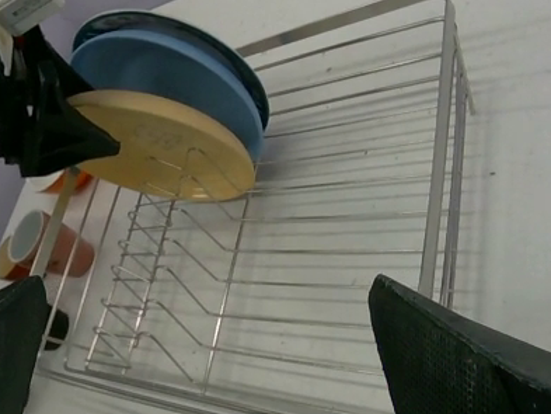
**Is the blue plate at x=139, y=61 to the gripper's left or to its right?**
left

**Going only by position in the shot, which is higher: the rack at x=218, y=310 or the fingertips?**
the fingertips

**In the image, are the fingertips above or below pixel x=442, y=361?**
above

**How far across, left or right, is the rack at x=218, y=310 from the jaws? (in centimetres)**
1.0 to the right

